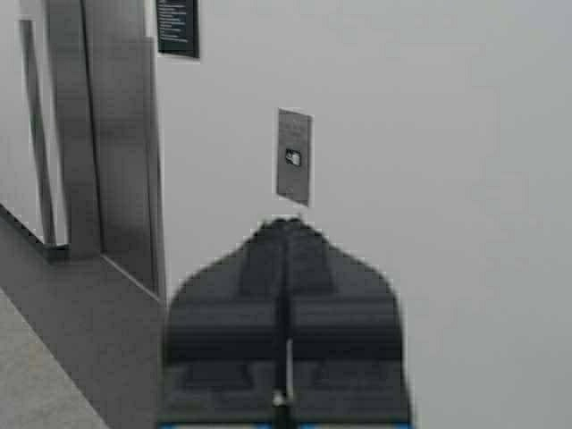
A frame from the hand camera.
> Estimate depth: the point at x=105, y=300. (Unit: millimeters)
2332mm.
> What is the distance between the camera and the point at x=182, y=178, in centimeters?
155.3cm.
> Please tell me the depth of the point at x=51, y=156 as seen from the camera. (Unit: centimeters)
253.1cm.
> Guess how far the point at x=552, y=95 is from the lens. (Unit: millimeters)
760mm.
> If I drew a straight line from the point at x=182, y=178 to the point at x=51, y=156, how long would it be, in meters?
1.262m.
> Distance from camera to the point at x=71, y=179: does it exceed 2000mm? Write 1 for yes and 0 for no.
1
